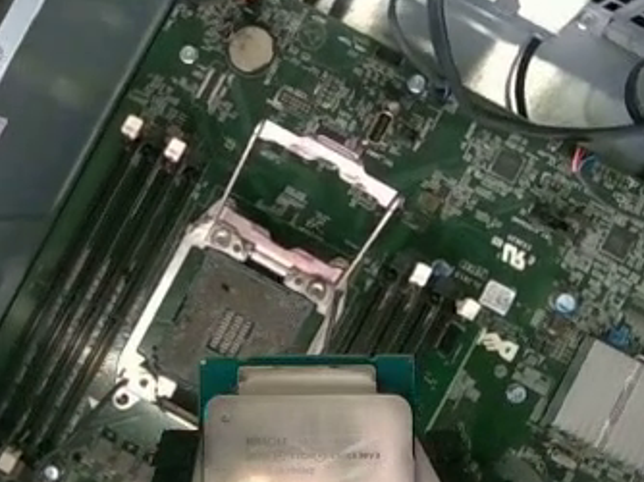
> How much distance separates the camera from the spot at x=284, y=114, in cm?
33.2 cm
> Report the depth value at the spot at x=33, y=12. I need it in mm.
180 mm
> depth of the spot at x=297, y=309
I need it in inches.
13.1 in
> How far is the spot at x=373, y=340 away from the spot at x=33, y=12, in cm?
20.4 cm
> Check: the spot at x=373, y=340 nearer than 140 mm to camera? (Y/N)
N
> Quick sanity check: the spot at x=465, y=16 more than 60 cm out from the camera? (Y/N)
N
